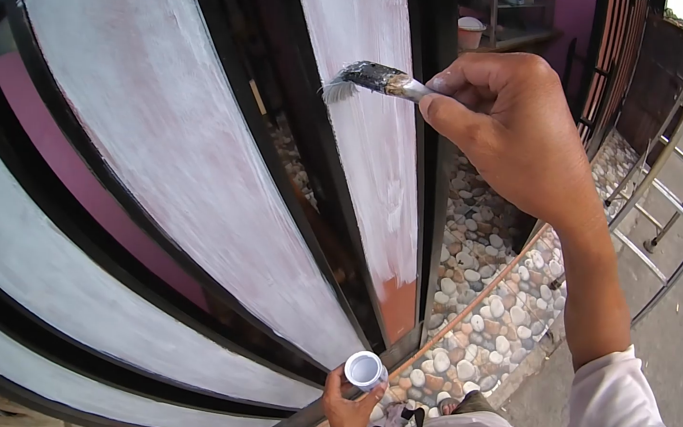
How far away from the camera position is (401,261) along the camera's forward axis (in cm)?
49.7

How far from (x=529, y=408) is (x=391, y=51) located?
61.93 inches

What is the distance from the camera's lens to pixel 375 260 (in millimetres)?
442

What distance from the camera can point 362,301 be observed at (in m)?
0.51

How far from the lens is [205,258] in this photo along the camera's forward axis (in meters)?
0.25

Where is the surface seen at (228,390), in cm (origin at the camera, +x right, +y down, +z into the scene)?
(-20.4, 29.9, 41.6)

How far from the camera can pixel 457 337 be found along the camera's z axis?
1238 mm

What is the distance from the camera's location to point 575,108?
696 mm

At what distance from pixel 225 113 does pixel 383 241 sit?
0.29 metres

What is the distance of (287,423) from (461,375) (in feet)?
2.71

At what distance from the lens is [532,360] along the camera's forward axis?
1113 mm

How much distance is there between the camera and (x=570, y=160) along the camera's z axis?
4.09 inches

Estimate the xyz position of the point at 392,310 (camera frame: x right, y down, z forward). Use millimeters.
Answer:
(113, 219, 632)

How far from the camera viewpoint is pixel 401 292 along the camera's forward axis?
0.59 m

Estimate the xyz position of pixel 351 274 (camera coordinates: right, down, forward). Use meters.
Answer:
(0.014, 0.088, 0.421)
